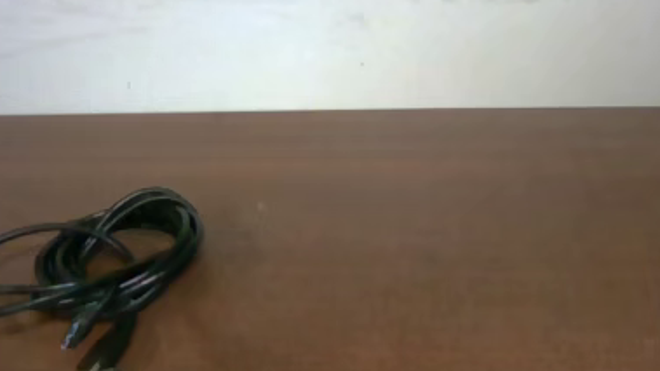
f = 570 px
So how far away from us is point x=610, y=366 in this picture? Give it in mm. A rough figure will do. Answer in a sentence.
From the lens, point x=610, y=366 is about 283 mm away.
How far do you reckon point x=60, y=335 is from point x=610, y=366? Give it in mm. A rough figure will do. Answer in a sentence.
The estimated distance from point x=610, y=366 to point x=60, y=335 is 326 mm.
What is the depth value of point x=225, y=68? Give it in mm. A rough figure will do. Answer in a sentence.
From the lens, point x=225, y=68 is about 633 mm away.
Need to know the nearer one: point x=60, y=335 or point x=471, y=70. Answer in a sentence.
Checking point x=60, y=335 against point x=471, y=70, the one with less depth is point x=60, y=335.
Estimate, in the real 3D scene, the distance from point x=377, y=330 to point x=39, y=44. Give it in mm. A rough figure will do. Answer in a sentence.
Point x=377, y=330 and point x=39, y=44 sit about 524 mm from each other.
